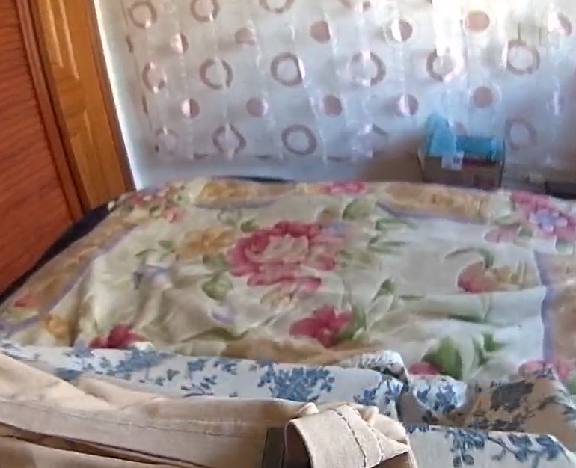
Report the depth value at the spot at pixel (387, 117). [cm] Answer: 183.2 centimetres
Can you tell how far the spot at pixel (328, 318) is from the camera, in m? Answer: 0.776 metres
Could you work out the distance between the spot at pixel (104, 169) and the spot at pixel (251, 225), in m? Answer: 1.326 metres
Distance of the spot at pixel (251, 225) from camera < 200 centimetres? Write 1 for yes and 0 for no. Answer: 1
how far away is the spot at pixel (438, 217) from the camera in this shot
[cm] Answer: 106.2 centimetres
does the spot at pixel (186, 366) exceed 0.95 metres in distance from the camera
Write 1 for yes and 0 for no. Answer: 0
